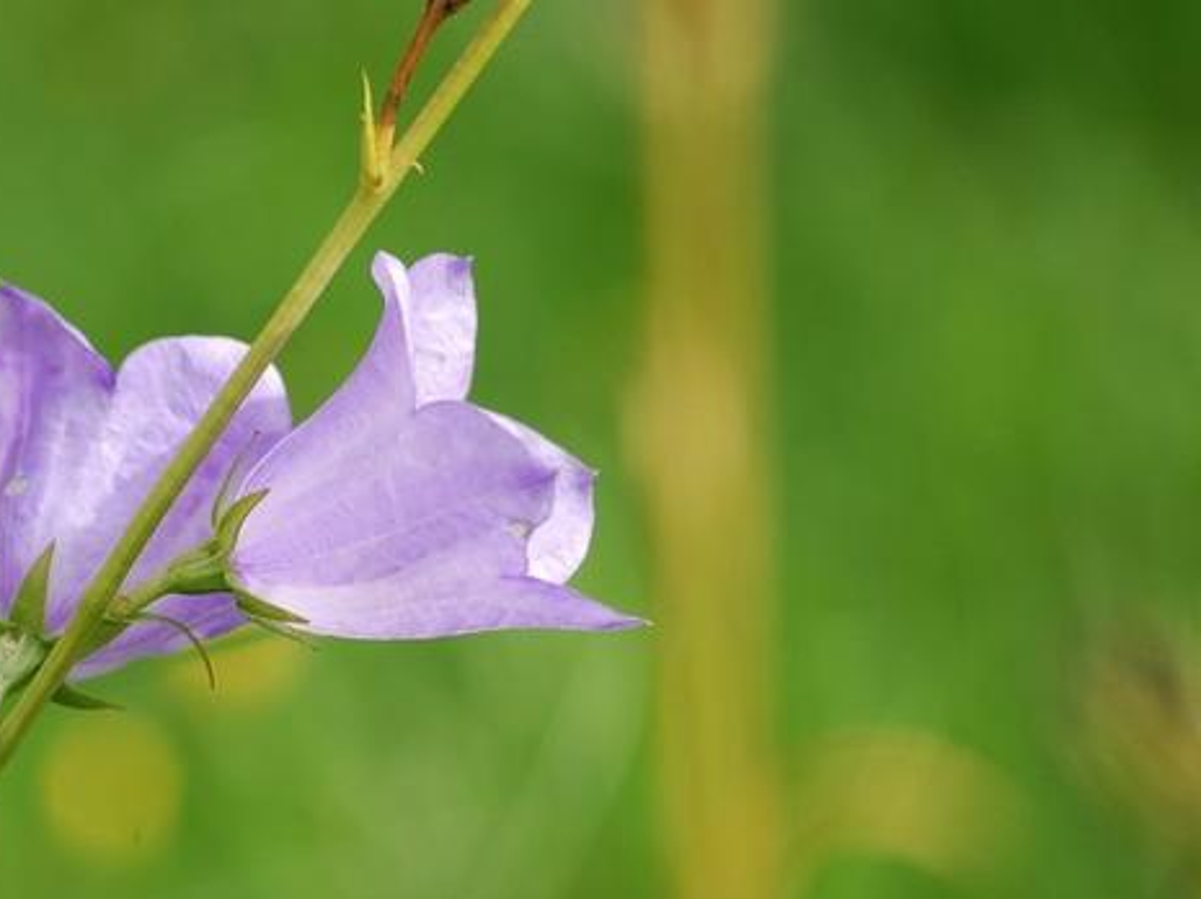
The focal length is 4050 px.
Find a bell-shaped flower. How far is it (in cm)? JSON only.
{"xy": [419, 492], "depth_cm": 36.9}
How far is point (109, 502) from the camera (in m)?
0.39
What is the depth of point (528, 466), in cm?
36.3
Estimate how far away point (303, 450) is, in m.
0.38
